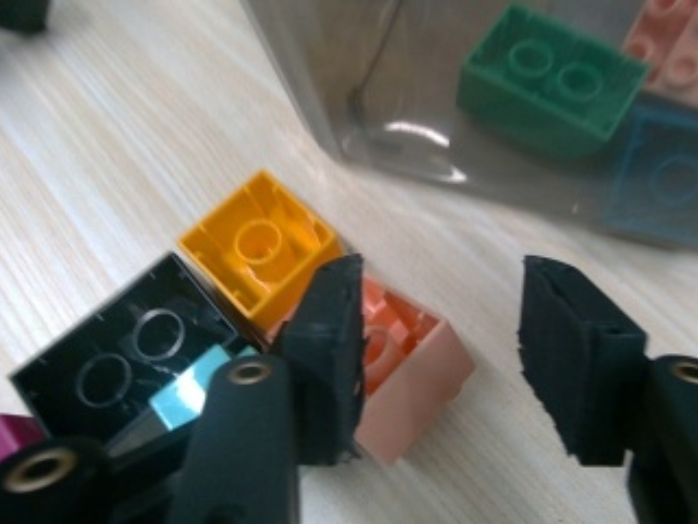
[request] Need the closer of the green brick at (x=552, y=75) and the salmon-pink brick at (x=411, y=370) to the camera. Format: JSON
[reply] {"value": "salmon-pink brick"}
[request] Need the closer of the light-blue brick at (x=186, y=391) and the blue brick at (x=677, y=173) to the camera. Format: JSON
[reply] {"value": "light-blue brick"}
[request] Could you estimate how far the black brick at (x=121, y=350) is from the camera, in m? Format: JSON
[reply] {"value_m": 0.119}
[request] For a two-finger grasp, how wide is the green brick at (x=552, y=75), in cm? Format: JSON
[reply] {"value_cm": 4.8}
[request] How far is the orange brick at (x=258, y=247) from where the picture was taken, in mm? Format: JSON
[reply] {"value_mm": 132}
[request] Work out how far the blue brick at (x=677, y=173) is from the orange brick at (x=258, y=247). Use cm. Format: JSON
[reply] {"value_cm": 11.7}
